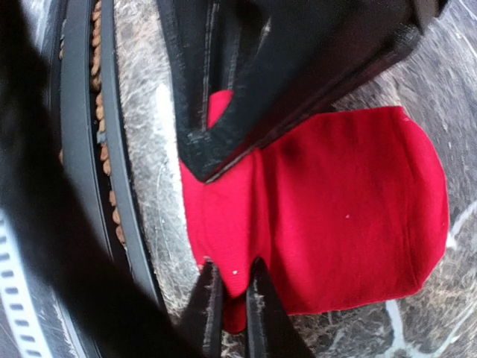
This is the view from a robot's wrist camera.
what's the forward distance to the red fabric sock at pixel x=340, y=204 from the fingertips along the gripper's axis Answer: around 0.023 m
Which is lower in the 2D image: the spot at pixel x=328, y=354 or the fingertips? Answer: the spot at pixel x=328, y=354
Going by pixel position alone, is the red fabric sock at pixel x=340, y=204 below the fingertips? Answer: no
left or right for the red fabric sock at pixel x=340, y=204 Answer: right
